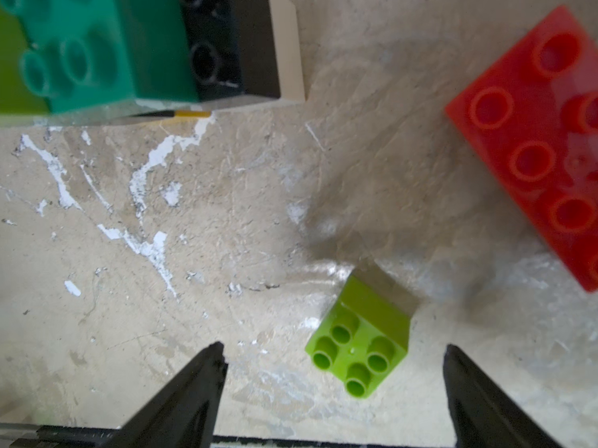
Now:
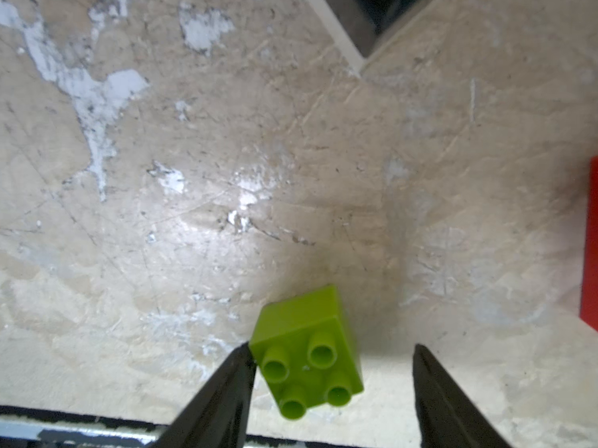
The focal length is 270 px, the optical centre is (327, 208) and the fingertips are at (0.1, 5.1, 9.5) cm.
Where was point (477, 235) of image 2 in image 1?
[385, 228]
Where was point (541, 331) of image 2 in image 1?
[519, 290]
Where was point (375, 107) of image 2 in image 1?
[262, 180]
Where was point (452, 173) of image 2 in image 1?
[335, 193]
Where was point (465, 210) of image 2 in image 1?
[362, 213]
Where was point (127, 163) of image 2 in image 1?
[178, 278]
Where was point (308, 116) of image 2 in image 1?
[233, 208]
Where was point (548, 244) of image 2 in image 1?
[458, 205]
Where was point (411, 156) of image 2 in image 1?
[300, 197]
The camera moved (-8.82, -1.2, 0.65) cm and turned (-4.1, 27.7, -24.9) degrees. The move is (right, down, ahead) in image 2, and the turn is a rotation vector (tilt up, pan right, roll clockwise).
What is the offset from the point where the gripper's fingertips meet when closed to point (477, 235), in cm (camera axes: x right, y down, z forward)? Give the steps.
Same point in image 1: (385, 228)
Lens distortion: small
Corrected for the turn = (385, 228) rotated by (4.1, -27.7, 24.9) degrees = (246, 203)
Shift in x = 246 - 477 = -231 px
Pixels from centre = 246 - 327 = -81 px
Depth = (focal length × move right - pixels from centre × move ahead) / shift = (270 × (-8.82) - (-81) × 0.65) / (-231) = (-2381.4 - (-52.65)) / (-231) = -2328.75 / (-231) = 10.1 cm
Right of the camera = (x - centre x) × depth / focal length = (477 - 327) × 10.1 / 270 = 5.6 cm
Down from the camera = (y - centre y) × depth / focal length = (235 - 208) × 10.1 / 270 = 1.0 cm
Offset = (right, down, depth) - fingertips = (5.6, 1.0, 10.1) - (0.1, 5.1, 9.5) = (5.5, -4.1, 0.6) cm
If I closed now, would that point be between the fingertips? no
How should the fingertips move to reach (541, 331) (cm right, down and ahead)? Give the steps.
Same point in image 1: (519, 290)
Lens distortion: small
Corrected for the turn = (519, 290) rotated by (4.1, -27.7, 24.9) degrees = (328, 294)
Shift in x = 328 - 541 = -213 px
Pixels from centre = 328 - 327 = 1 px
Depth = (focal length × move right - pixels from centre × move ahead) / shift = (270 × (-8.82) - 1 × 0.65) / (-213) = (-2381.4 - 0.65) / (-213) = -2382.05 / (-213) = 11.2 cm
Right of the camera ≈ 8.9 cm
Down from the camera ≈ 4.8 cm
Offset = (right, down, depth) - fingertips = (8.9, 4.8, 11.2) - (0.1, 5.1, 9.5) = (8.8, -0.3, 1.7) cm
If I closed now, would that point be between the fingertips? no
